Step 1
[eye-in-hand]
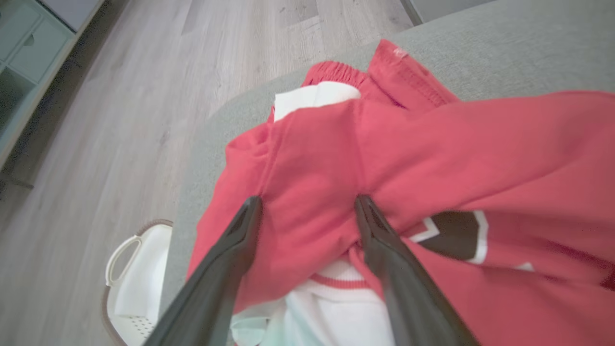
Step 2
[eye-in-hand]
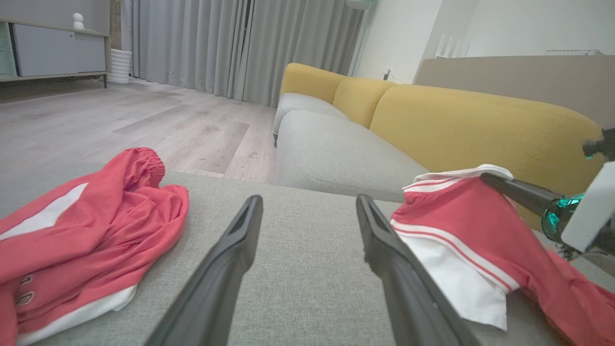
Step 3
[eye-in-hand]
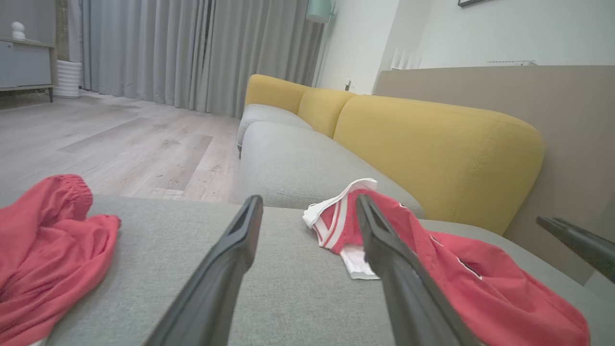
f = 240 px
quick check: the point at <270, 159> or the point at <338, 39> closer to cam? point at <270, 159>
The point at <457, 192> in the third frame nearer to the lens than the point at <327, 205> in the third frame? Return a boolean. false
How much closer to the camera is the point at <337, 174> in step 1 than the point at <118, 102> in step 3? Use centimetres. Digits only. 252.6
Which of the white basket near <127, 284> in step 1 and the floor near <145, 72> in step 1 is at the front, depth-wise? white basket
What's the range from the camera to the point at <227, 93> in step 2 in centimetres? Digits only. 340.4
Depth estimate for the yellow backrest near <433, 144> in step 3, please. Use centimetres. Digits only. 83.8
